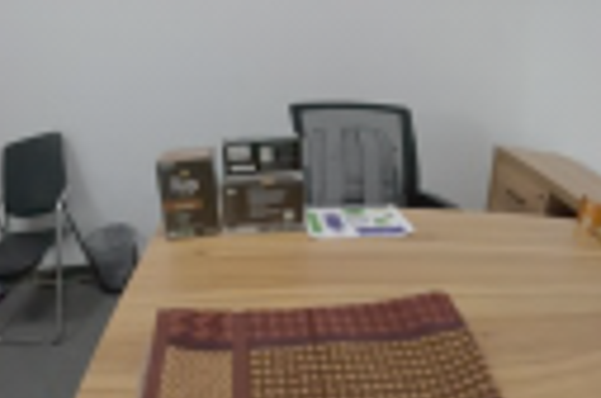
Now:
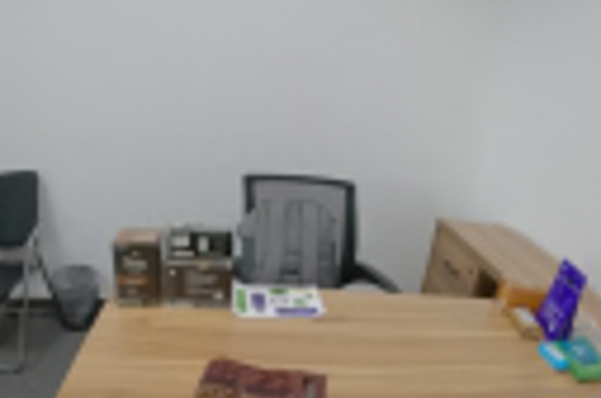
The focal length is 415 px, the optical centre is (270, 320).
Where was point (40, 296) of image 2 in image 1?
[74, 262]
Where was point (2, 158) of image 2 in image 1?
[21, 126]
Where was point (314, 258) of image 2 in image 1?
[377, 185]
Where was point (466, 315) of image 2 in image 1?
[554, 234]
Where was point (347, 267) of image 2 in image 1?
[411, 196]
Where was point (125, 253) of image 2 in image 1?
[172, 173]
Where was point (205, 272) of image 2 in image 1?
[272, 187]
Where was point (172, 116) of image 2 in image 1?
[201, 58]
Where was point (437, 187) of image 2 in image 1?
[487, 117]
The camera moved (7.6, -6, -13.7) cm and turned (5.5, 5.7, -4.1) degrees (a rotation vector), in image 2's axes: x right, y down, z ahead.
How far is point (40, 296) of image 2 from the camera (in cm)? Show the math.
In image 1: (74, 262)
Lens distortion: too large to triangulate
Depth ≈ 207.0 cm
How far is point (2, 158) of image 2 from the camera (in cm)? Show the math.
In image 1: (21, 126)
Lens distortion: too large to triangulate
Depth ≈ 166.3 cm
